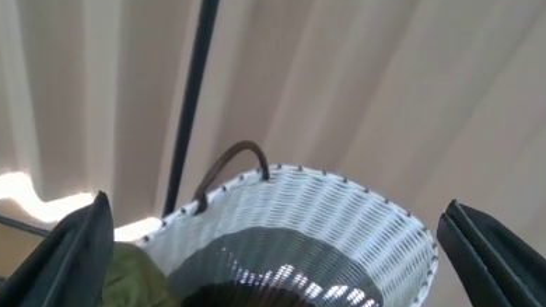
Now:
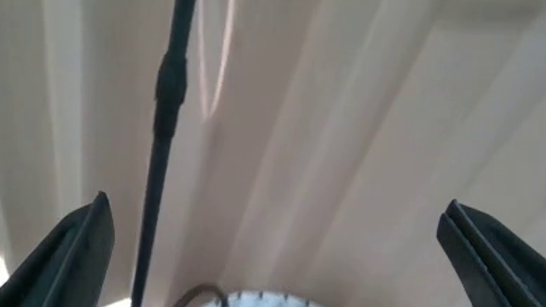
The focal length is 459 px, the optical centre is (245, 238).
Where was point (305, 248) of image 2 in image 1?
[337, 141]
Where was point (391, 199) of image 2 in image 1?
[426, 78]
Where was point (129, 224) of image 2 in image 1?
[159, 121]
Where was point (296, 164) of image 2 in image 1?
[333, 38]
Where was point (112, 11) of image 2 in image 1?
out of view
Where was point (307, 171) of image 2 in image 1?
[343, 46]
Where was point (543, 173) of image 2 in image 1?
out of view
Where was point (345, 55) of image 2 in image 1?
out of view
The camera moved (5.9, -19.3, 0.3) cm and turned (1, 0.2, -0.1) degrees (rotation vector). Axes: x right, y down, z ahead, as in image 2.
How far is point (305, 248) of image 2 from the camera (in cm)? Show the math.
In image 1: (337, 141)
Lens distortion: small
Corrected for the turn = (337, 141) rotated by (-1, -0.2, 0.1) degrees = (335, 150)
Shift in y = 150 - 248 = -98 px
Pixels from centre = 150 - 238 = -88 px
Depth = (focal length * move down - pixels from centre * move ahead) / shift = (459 * (-19.3) - (-88) * 0.3) / (-98) = (-8858.7 - (-26.4)) / (-98) = -8832.3 / (-98) = 90.1 cm
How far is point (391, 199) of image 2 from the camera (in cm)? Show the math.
In image 1: (426, 78)
Lens distortion: small
Corrected for the turn = (426, 78) rotated by (-1, -0.2, 0.1) degrees = (423, 87)
Shift in y = 87 - 199 = -112 px
Pixels from centre = 87 - 238 = -151 px
Depth = (focal length * move down - pixels from centre * move ahead) / shift = (459 * (-19.3) - (-151) * 0.3) / (-112) = (-8858.7 - (-45.3)) / (-112) = -8813.4 / (-112) = 78.7 cm
